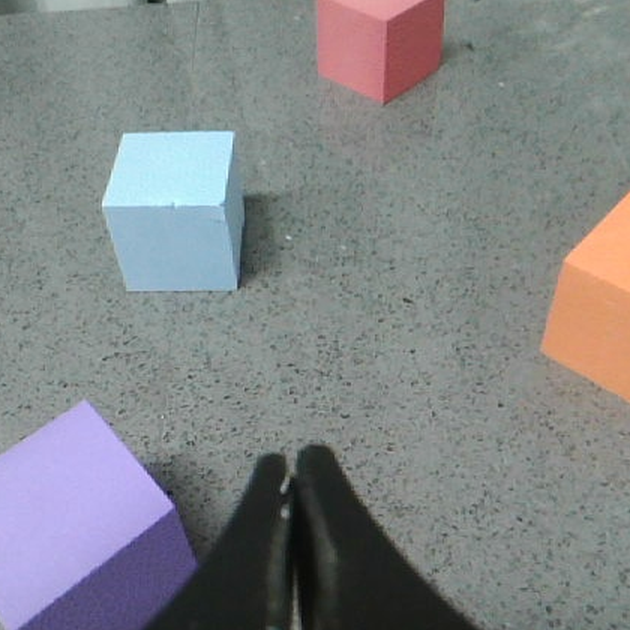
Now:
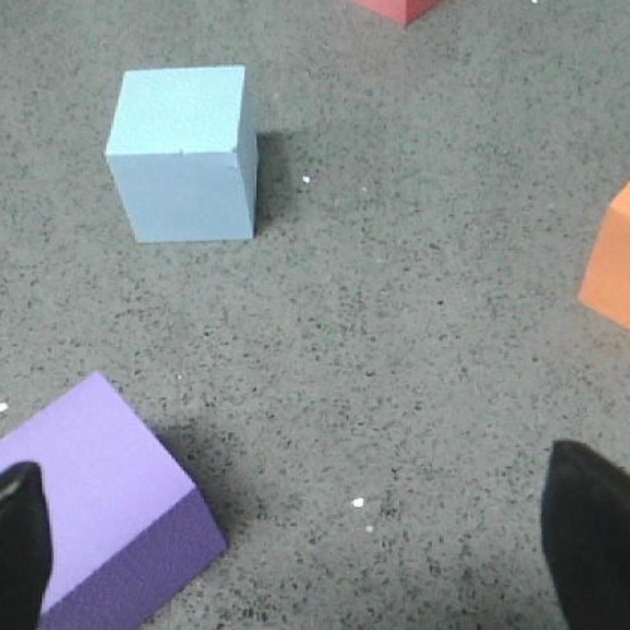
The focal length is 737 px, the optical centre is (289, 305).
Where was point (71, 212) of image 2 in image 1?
[64, 262]
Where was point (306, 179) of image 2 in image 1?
[289, 237]
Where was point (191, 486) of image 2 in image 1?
[170, 507]
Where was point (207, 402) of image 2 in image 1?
[188, 441]
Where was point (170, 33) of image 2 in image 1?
[165, 105]
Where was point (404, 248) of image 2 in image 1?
[379, 301]
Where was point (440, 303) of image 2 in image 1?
[412, 352]
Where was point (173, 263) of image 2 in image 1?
[160, 310]
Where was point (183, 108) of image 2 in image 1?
[176, 167]
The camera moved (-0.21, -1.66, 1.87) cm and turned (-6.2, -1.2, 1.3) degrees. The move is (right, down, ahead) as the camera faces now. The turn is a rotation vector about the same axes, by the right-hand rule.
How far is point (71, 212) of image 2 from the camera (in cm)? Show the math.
Same point in image 1: (64, 262)
Lens distortion: small
With the camera's turn undone = (64, 262) rotated by (6.2, 1.2, -1.3) degrees = (76, 187)
Disparity in y = 187 − 212 = -25 px
Pixels from centre = 187 − 305 = -118 px
Depth = (focal length × move down − pixels from centre × move ahead) / disparity = (737 × (-1.66) − (-118) × 1.87) / (-25) = (-1223.42 − (-220.66)) / (-25) = -1002.76 / (-25) = 40.1 cm
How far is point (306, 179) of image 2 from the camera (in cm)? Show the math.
Same point in image 1: (289, 237)
Lens distortion: small
With the camera's turn undone = (289, 237) rotated by (6.2, 1.2, -1.3) degrees = (302, 155)
Disparity in y = 155 − 179 = -24 px
Pixels from centre = 155 − 305 = -150 px
Depth = (focal length × move down − pixels from centre × move ahead) / disparity = (737 × (-1.66) − (-150) × 1.87) / (-24) = (-1223.42 − (-280.5)) / (-24) = -942.92 / (-24) = 39.3 cm
